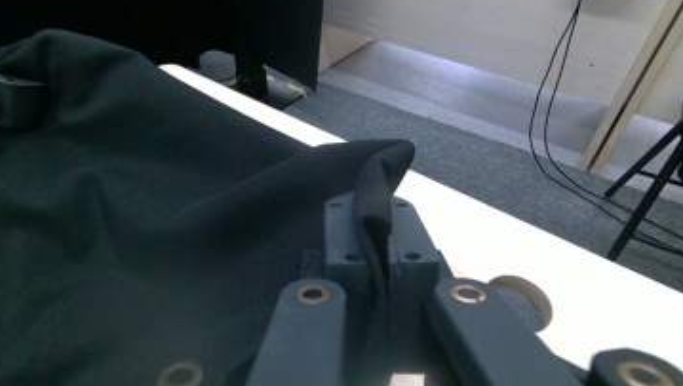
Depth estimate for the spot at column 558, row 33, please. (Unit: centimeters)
Somewhere near 125.1 centimeters.
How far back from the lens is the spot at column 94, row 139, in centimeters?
Around 18.8 centimeters.
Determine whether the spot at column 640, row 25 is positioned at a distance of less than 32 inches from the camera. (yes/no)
No
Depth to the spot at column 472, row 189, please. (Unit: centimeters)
The camera is 136.4 centimeters from the spot at column 472, row 189.
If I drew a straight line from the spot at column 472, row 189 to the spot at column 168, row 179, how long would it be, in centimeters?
About 128.4 centimeters apart.
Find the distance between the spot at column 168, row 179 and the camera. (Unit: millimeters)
Its depth is about 184 millimeters.
